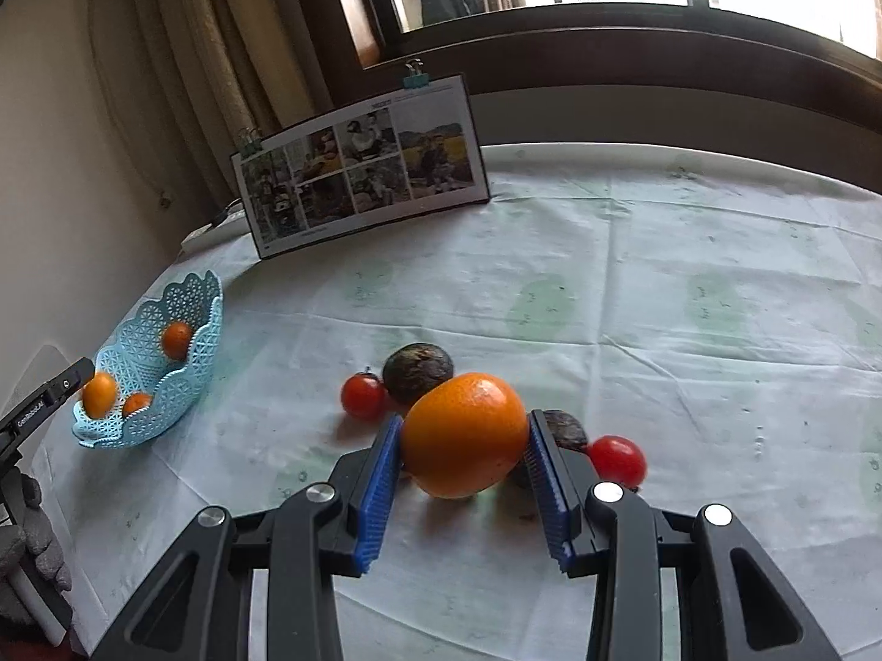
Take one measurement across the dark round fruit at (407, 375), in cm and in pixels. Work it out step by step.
Actual size ≈ 4.0 cm
Opposite edges: (387, 390), (444, 350)
Size in pixels = √((444 - 387)² + (390 - 350)²) = 70 px
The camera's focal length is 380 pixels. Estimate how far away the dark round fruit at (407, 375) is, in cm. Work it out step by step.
Distance = focal length · actual size / size in pixels = 380 · 4.0 / 70 = 21.7 cm
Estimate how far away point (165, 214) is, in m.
0.71
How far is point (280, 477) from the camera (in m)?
0.19
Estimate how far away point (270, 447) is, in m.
0.21
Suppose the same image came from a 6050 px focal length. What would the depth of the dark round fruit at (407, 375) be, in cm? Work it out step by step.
Distance = focal length · actual size / size in pixels = 6050 · 4.0 / 70 = 345.7 cm
